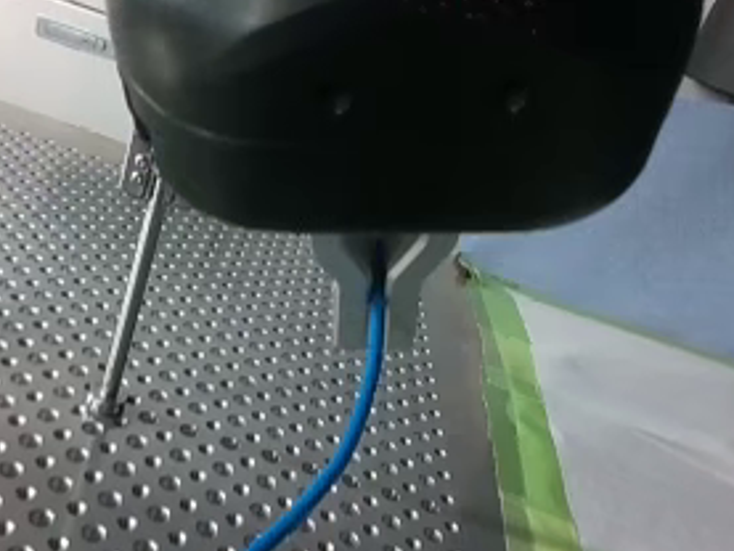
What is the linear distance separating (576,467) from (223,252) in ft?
0.902

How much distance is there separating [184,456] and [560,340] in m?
0.381

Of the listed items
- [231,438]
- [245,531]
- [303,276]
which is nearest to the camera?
[245,531]

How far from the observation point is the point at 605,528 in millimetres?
429

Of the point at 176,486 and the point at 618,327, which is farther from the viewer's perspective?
the point at 618,327

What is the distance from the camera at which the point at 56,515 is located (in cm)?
29.2

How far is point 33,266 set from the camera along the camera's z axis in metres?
0.456

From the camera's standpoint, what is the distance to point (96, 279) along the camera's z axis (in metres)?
0.471

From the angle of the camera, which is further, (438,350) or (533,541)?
(438,350)

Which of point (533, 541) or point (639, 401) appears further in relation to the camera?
point (639, 401)

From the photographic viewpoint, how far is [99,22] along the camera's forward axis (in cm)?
111.9

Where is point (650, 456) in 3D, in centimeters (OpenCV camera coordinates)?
(18.4, 11.8, 53.6)

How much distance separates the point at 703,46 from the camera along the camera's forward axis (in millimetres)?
1281

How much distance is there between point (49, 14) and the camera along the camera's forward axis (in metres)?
1.112

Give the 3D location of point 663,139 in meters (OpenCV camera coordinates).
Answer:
(0.390, -0.179, 1.105)

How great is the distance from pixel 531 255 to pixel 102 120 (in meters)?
0.652

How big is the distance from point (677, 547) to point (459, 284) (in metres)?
0.295

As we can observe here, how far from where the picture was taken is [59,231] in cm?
51.0

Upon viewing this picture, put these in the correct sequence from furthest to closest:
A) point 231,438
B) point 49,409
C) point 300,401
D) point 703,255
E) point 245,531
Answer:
1. point 703,255
2. point 300,401
3. point 231,438
4. point 49,409
5. point 245,531

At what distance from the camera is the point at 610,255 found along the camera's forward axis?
3.117ft

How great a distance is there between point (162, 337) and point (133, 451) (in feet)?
0.342

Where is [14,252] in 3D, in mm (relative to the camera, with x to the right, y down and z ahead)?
(-207, -13, 461)

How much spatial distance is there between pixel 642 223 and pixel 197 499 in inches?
31.01
